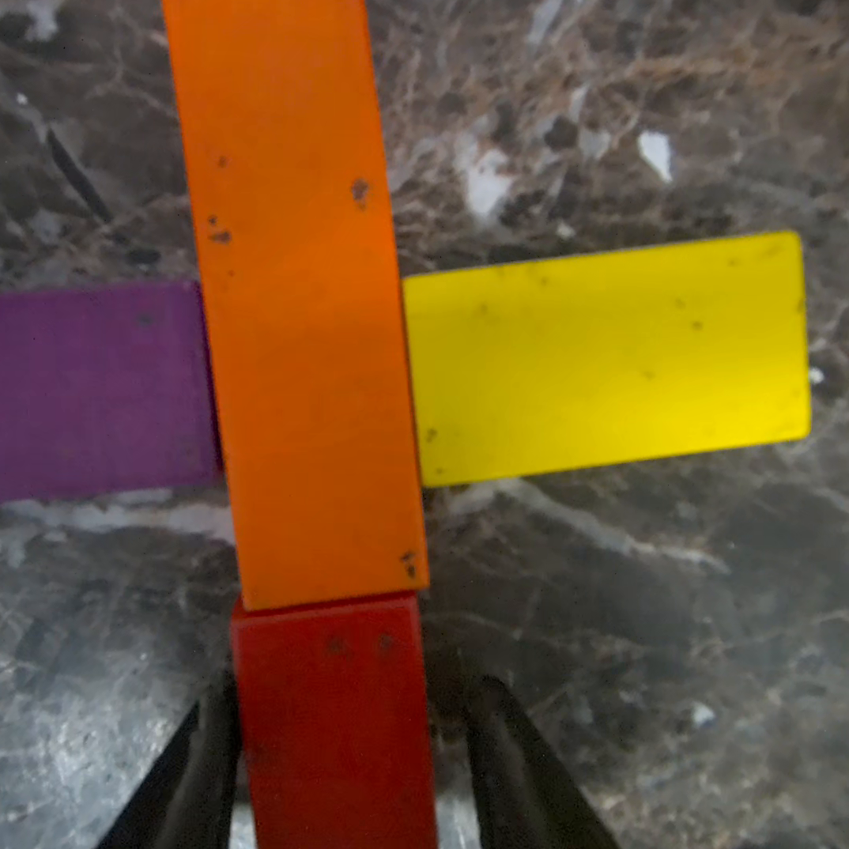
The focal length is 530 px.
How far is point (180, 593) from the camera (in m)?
0.095
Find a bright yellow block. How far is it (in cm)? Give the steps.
Location: (630, 353)
Edges: (413, 382), (805, 333)
Size in the image = sqrt((805 - 413)^2 + (382 - 333)^2) = 395 px
Actual size ≈ 6.0 cm
Distance from the camera = focal length * actual size / size in the image = 530 * 6.0 / 395 = 8.1 cm
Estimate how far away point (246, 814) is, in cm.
9.8
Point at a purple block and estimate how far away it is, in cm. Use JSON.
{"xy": [13, 397], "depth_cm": 7.8}
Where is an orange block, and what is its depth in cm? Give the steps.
Location: (266, 24)
Edges: (203, 290), (397, 264)
Size in the image = sqrt((397 - 203)^2 + (290 - 264)^2) = 196 px
Actual size ≈ 2.8 cm
Distance from the camera = focal length * actual size / size in the image = 530 * 2.8 / 196 = 7.6 cm
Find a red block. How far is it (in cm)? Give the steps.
Location: (330, 663)
Edges: (245, 754), (428, 738)
Size in the image = sqrt((428 - 245)^2 + (754 - 738)^2) = 184 px
Actual size ≈ 2.8 cm
Distance from the camera = focal length * actual size / size in the image = 530 * 2.8 / 184 = 8.1 cm
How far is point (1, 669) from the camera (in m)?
0.095
